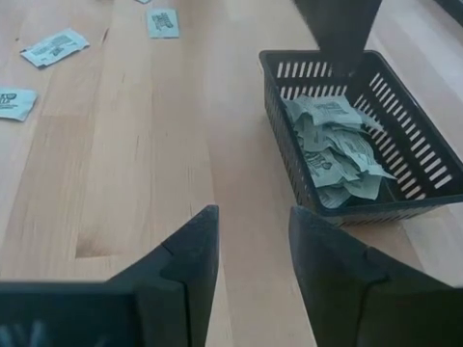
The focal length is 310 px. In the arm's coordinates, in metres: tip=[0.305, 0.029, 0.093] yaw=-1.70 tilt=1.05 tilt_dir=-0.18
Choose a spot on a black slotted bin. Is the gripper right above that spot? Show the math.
Black slotted bin: pixel (434, 183)
Going straight down, the gripper lands at: (230, 311)
Error right in the image ≈ 0.143 m
Error up in the image ≈ 0.079 m
Image right, in the arm's axes = (cos(yaw), sin(yaw)) = (cos(-1.70), sin(-1.70)) = (-0.129, -0.992)
Image up, in the arm's axes = (-sin(yaw), cos(yaw)) = (0.992, -0.129)
Move = error right × image right + error up × image up = 0.143 × (-0.129, -0.992) + 0.079 × (0.992, -0.129) = (0.060, -0.152) m
New position = tip + move = (0.305, 0.029) + (0.060, -0.152) = (0.365, -0.123) m
Length of the move = √(0.060² + (-0.152)²) = 0.163 m
Lined up (within 0.02 m)? 0.163 ≥ 0.02, so no
